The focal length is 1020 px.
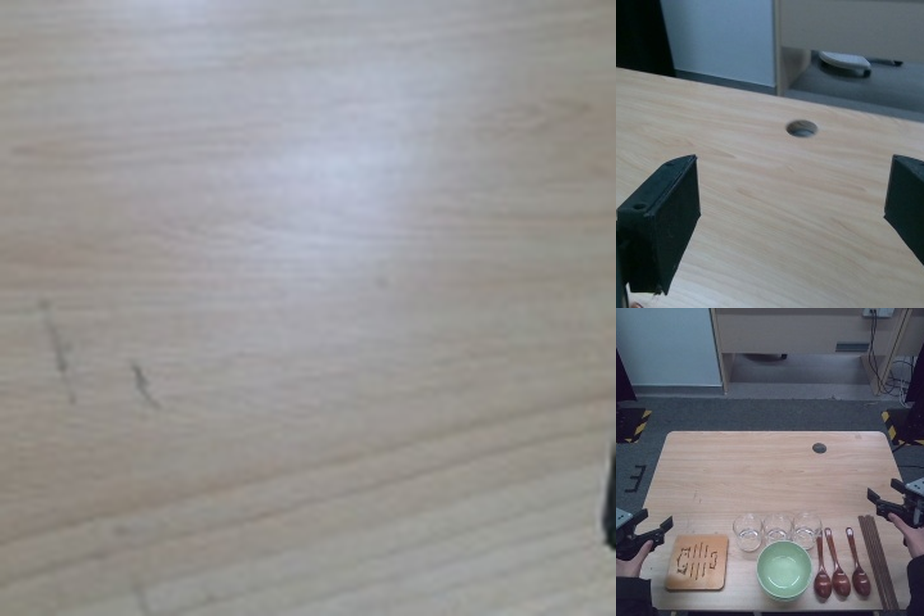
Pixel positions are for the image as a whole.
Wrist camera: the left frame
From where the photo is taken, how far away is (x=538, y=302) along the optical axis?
0.357 metres

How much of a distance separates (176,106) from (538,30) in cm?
20.7

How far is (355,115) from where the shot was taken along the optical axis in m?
0.424

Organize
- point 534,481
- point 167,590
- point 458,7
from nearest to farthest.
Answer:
point 167,590
point 534,481
point 458,7

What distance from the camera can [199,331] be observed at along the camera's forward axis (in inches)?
12.20

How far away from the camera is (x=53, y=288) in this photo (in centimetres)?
30.9

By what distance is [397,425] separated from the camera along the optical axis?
300mm

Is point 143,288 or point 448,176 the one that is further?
point 448,176

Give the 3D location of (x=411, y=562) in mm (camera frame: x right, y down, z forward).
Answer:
(25, 65, 265)

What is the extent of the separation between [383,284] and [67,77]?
157mm

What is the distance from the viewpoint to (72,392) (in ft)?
0.918

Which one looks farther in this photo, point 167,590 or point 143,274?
point 143,274

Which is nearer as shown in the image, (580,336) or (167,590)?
(167,590)

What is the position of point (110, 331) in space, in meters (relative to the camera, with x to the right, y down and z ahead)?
(-0.060, 0.007, 0.301)

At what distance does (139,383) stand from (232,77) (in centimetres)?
18.4

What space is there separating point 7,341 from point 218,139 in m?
0.138

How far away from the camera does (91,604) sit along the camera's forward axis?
0.766 ft

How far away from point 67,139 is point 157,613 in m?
0.198

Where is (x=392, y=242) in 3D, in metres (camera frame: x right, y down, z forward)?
(0.028, -0.023, 0.365)

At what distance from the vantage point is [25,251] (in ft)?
1.045

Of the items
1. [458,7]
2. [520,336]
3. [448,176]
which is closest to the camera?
[520,336]

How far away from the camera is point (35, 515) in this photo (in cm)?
24.7

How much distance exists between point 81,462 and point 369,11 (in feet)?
1.018
